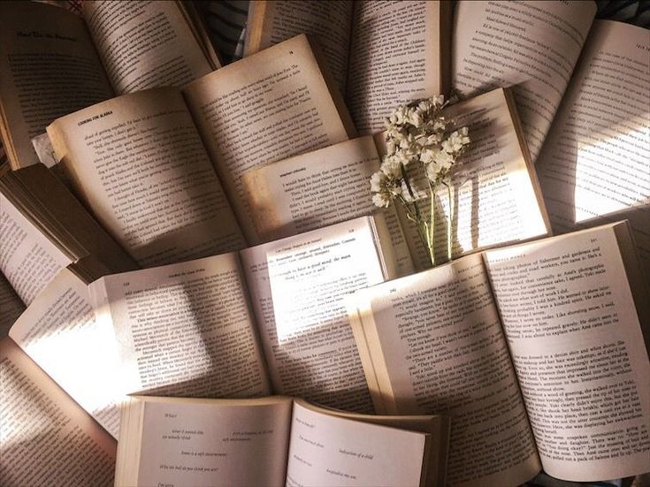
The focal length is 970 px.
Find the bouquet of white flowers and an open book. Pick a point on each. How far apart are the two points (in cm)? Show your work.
Bouquet of white flowers: at (425, 150), depth ≈ 83.8 cm
Open book: at (251, 317), depth ≈ 88.4 cm
Gap across the image ≈ 21.3 cm
Depth gap = 88.4 − 83.8 = 4.6 cm
Total distance = √(gap across the image² + depth gap²) = √(21.3² + 4.6²) = 21.8 cm
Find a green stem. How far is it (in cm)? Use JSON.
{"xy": [432, 224], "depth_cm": 85.9}
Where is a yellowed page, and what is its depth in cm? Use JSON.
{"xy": [263, 115], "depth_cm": 88.7}
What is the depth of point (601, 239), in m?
0.80
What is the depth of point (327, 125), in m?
0.89
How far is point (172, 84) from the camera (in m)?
0.92
